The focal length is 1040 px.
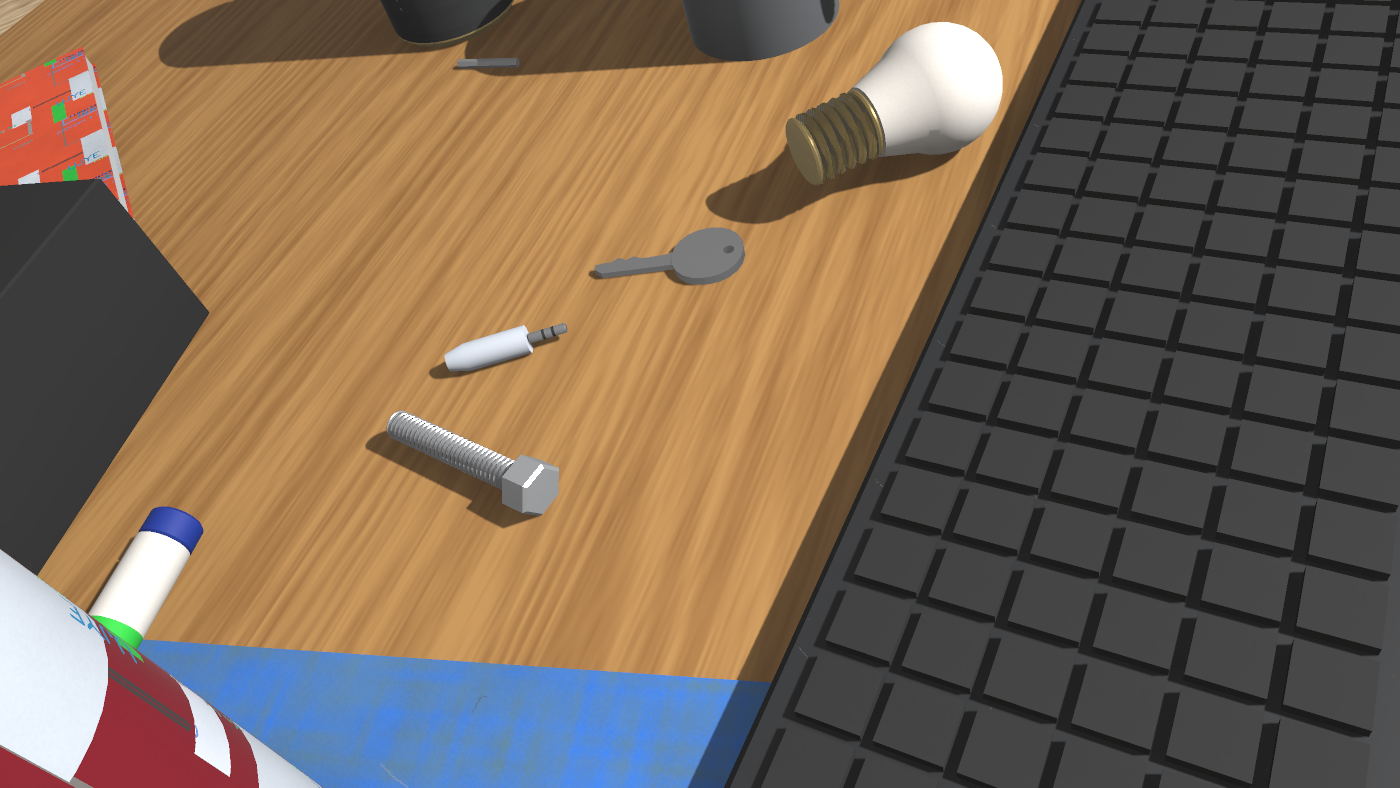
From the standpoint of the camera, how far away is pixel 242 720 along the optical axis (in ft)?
0.954

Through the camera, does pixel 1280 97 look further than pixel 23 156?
No

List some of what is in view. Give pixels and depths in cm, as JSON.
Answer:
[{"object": "bolt", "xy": [469, 457], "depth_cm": 32.1}, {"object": "plug", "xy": [498, 347], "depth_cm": 35.6}]

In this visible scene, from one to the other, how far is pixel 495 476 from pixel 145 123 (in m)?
0.359

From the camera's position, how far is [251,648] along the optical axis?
30.6 centimetres

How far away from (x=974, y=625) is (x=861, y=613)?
0.026 m

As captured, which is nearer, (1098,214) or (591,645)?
(591,645)

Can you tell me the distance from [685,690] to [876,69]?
0.722 feet

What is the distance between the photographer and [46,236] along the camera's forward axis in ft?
1.145

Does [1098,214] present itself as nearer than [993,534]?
No

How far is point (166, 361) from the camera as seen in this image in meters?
0.397

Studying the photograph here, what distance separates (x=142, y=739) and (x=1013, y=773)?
0.560ft

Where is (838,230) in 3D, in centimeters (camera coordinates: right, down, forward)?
(4.9, -5.8, 36.8)

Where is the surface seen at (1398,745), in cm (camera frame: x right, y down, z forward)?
(14.0, 7.1, 20.9)

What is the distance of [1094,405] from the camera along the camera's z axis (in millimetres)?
275

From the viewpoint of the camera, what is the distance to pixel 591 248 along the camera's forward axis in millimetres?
392

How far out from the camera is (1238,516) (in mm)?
245

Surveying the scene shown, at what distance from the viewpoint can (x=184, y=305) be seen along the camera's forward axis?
405mm
